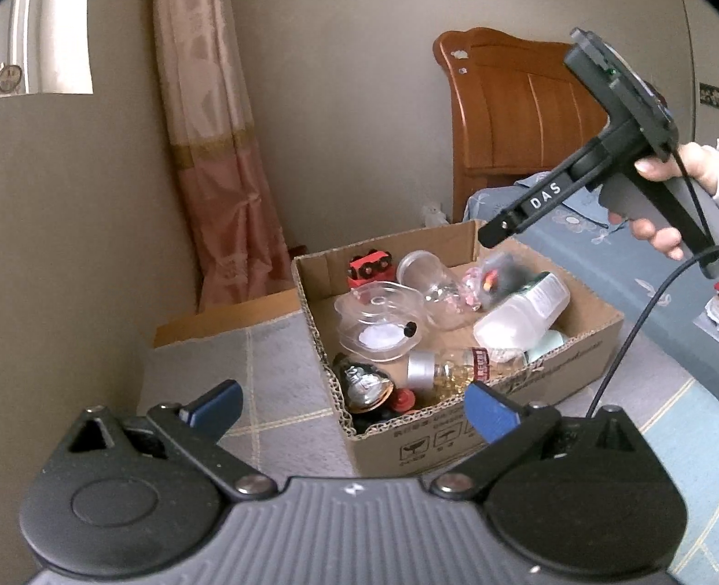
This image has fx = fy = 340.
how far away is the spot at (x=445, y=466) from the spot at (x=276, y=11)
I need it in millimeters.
1268 mm
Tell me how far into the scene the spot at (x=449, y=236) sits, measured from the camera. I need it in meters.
0.428 m
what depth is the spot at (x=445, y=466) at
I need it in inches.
9.0 in
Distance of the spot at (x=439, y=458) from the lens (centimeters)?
22.0 cm
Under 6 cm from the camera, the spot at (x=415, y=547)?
Yes
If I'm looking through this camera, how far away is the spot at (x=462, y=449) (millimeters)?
226 mm
